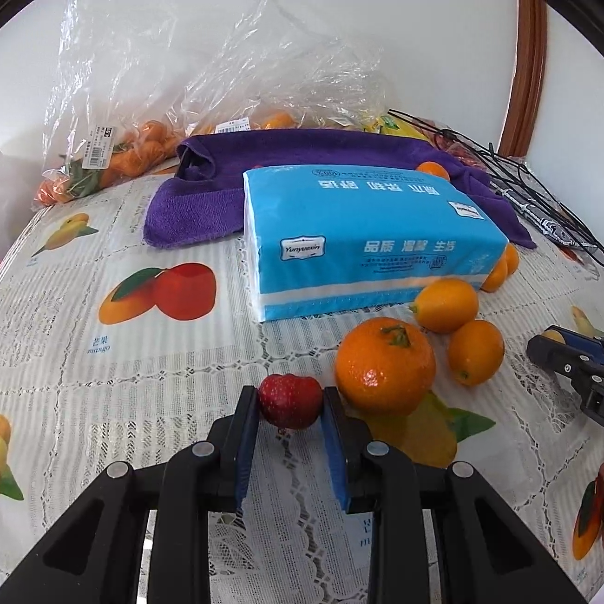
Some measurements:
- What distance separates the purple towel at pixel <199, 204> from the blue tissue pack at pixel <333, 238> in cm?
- 11.2 centimetres
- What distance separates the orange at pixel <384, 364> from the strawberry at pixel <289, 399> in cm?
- 3.8 centimetres
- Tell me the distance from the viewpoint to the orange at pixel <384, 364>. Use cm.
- 10.2 centimetres
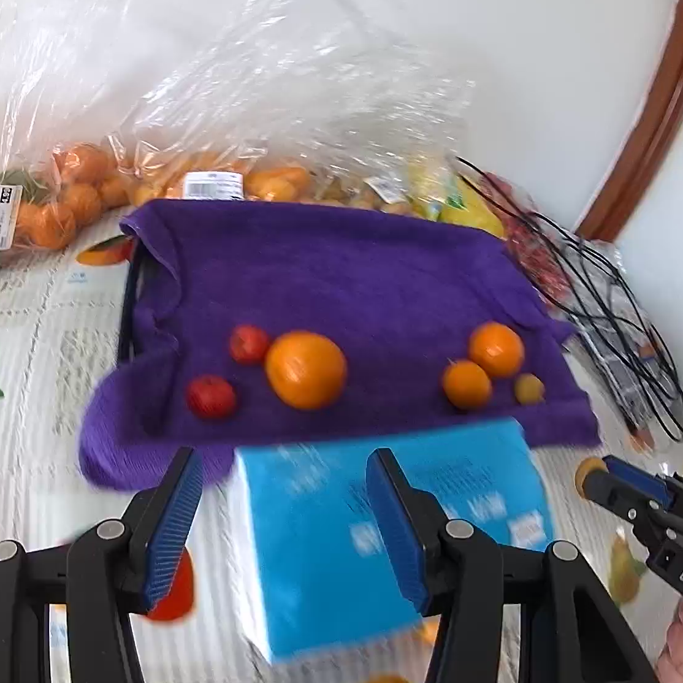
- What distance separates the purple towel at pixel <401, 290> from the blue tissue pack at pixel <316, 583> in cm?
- 24.9 centimetres
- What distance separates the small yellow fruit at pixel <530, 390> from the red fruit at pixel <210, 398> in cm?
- 23.4 centimetres
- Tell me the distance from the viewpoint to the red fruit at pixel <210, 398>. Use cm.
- 19.4 centimetres
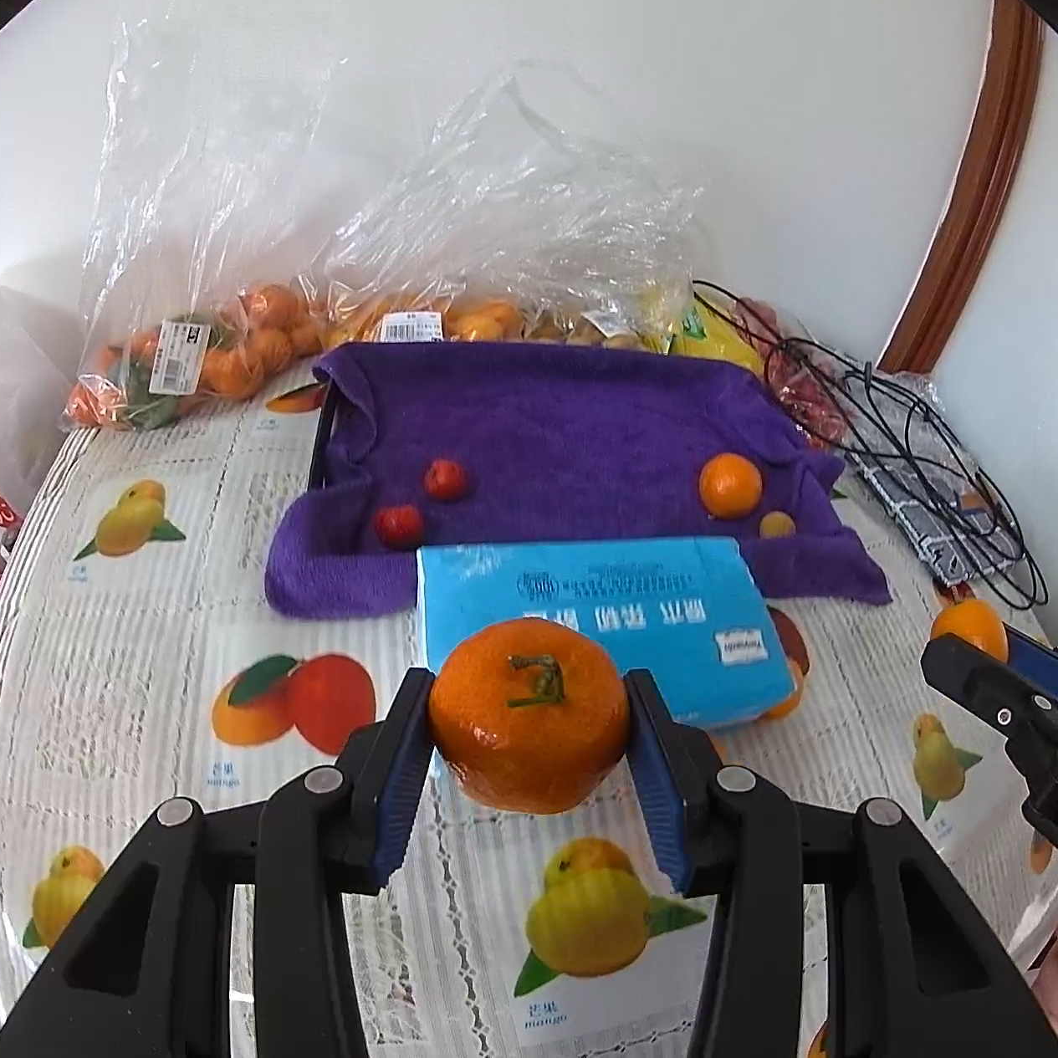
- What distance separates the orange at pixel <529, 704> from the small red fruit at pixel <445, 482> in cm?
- 21.3 centimetres
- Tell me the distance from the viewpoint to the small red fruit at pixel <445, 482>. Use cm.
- 29.1 centimetres
